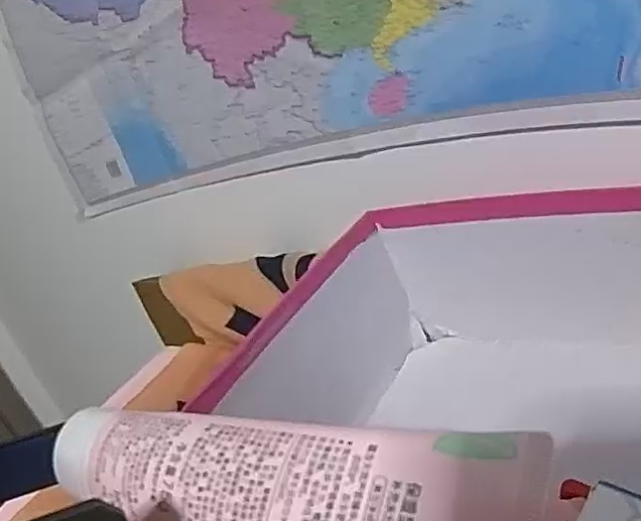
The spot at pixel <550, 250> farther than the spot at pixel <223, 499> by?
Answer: About 188 mm.
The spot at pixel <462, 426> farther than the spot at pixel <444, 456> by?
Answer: About 212 mm.
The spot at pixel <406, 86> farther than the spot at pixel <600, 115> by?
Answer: About 75 mm.
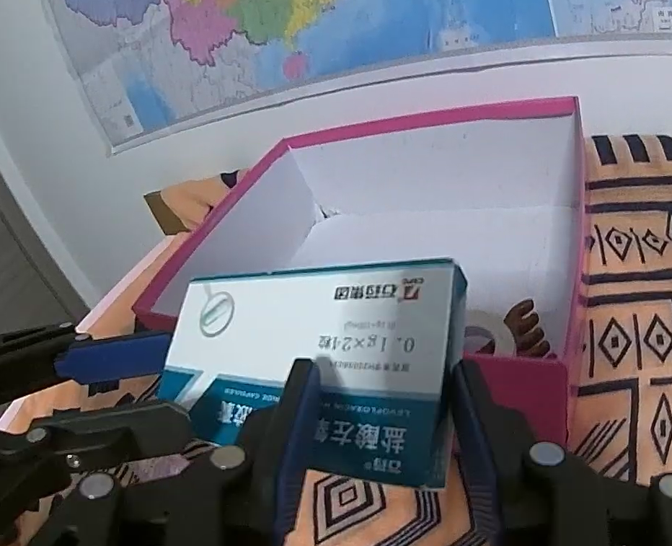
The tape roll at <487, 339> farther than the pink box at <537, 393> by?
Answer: About 110 mm.
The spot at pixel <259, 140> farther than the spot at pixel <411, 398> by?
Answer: About 442 mm.
